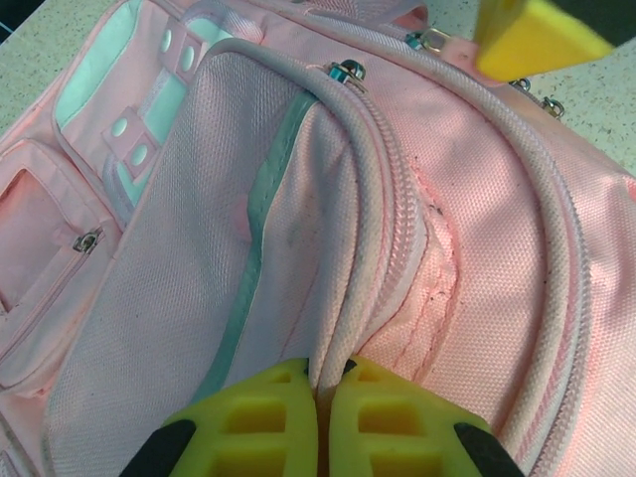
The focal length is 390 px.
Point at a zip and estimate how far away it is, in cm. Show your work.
Location: (84, 243)
Opposite edges: (6, 358), (95, 229)
Apparent size = √((95 − 6)² + (358 − 229)²) = 157 px
Real size ≈ 8.7 cm
Distance from the camera = focal length × real size ÷ apparent size = 390 × 8.7 ÷ 157 = 21.6 cm
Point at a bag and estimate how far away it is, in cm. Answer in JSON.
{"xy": [325, 194], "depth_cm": 9.2}
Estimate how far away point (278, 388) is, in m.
0.07
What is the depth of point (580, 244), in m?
0.09
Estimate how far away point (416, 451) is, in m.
0.06
